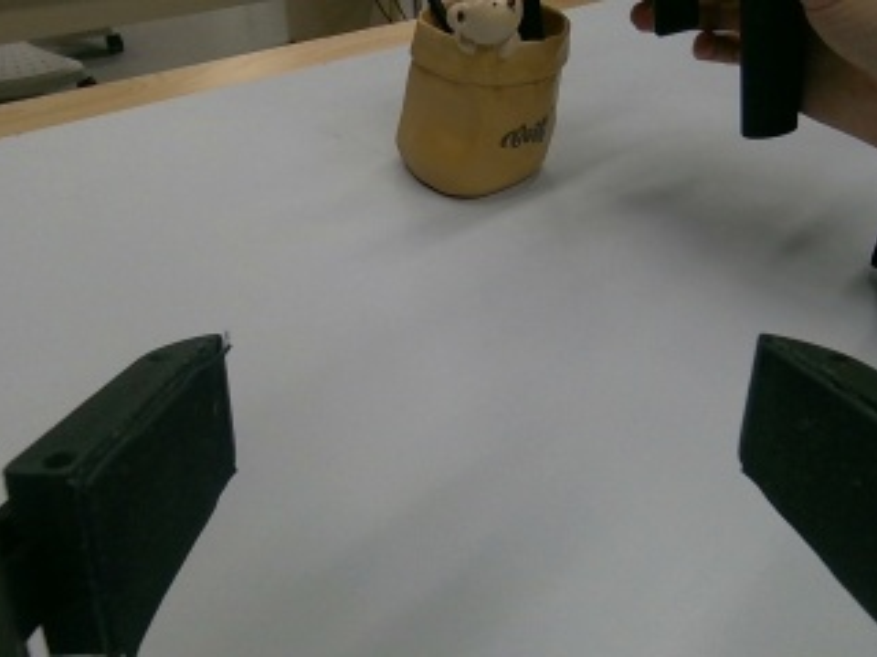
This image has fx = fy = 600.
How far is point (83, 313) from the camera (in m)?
0.238
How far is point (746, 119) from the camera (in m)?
0.276
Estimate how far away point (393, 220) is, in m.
0.295
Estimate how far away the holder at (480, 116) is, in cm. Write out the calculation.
Real size ~ 7.6 cm
Edges: (407, 86), (556, 110)
Apparent size = sqrt((556 - 407)**2 + (110 - 86)**2) = 151 px
Depth = focal length * real size / apparent size = 600 * 7.6 / 151 = 30.2 cm
